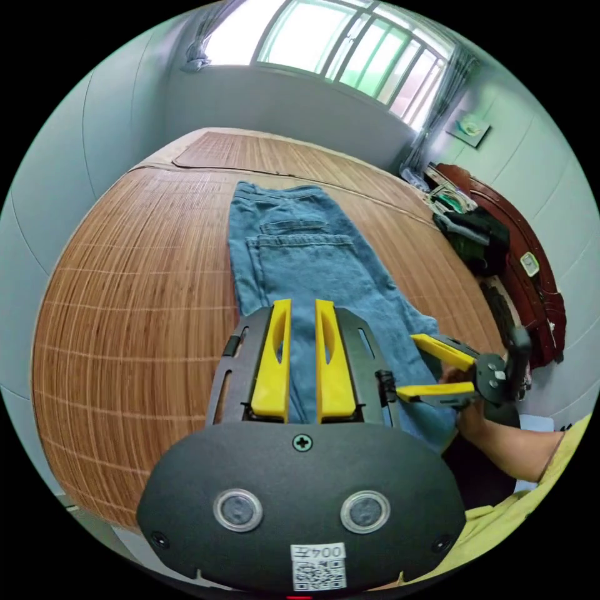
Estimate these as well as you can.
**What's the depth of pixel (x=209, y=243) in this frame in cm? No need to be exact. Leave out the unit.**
24

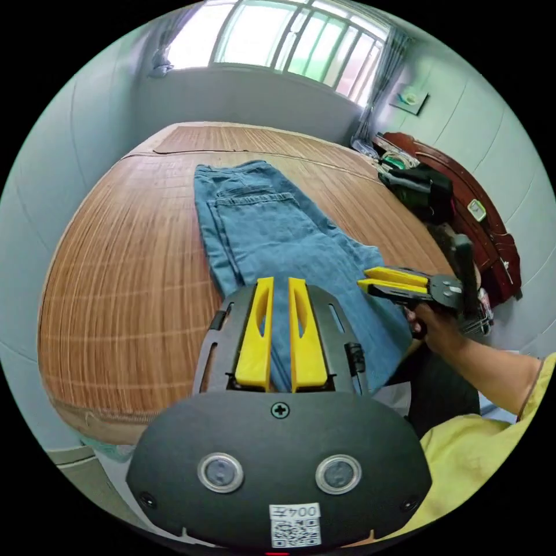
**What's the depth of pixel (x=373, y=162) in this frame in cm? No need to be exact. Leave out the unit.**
109

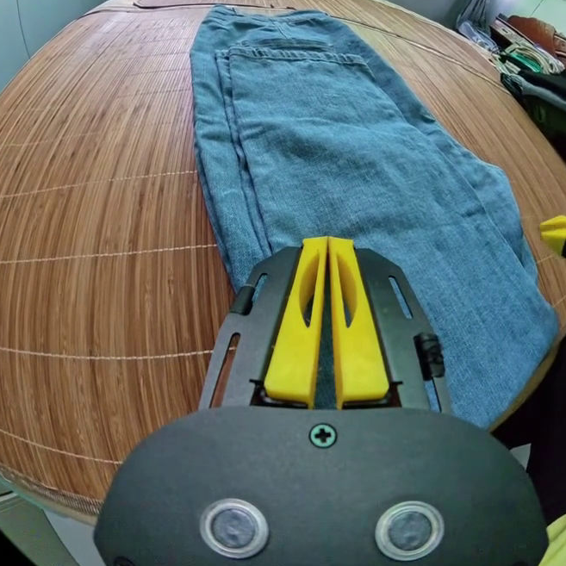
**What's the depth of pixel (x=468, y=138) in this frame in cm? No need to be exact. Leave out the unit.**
23

